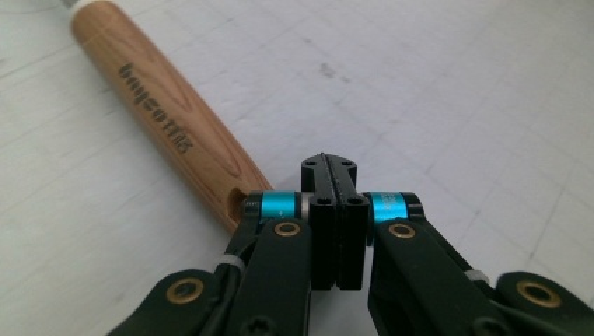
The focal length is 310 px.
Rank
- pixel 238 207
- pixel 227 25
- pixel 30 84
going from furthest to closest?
pixel 227 25 > pixel 30 84 > pixel 238 207

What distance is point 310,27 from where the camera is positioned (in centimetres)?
16.1

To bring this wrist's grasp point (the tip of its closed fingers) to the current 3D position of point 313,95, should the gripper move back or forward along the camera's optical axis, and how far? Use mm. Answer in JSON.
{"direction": "forward", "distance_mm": 25}

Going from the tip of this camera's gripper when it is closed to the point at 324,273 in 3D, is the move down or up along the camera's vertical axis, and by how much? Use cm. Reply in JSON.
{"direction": "down", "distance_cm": 1.8}

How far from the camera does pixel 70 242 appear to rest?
97 mm

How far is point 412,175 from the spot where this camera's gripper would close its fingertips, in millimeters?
41

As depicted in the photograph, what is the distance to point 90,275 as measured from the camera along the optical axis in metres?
0.093

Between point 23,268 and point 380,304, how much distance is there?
104 mm

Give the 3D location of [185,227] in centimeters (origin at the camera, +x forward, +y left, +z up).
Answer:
(10.4, 3.8, -2.0)

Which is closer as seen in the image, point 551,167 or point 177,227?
point 177,227

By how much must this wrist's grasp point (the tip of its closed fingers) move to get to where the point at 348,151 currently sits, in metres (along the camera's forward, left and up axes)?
(0.014, -0.012, 0.014)

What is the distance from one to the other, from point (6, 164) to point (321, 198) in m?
0.113

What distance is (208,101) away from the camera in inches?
5.11

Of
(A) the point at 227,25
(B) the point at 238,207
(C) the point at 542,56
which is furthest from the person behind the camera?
(C) the point at 542,56

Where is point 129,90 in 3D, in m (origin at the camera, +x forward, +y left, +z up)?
(0.112, 0.062, 0.029)

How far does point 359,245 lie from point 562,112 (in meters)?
0.156

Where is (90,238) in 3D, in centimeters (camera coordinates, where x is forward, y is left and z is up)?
(9.8, 6.7, -2.3)

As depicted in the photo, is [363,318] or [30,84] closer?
[363,318]

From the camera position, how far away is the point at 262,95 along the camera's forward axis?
13.5 cm

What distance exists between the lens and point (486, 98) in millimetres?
153

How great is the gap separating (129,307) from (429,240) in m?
0.087

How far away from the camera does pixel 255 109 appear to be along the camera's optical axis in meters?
0.131

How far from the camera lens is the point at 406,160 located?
5.10 inches

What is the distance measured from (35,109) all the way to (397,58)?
163 millimetres

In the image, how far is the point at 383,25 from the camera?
170mm

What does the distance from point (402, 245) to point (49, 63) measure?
15.5cm
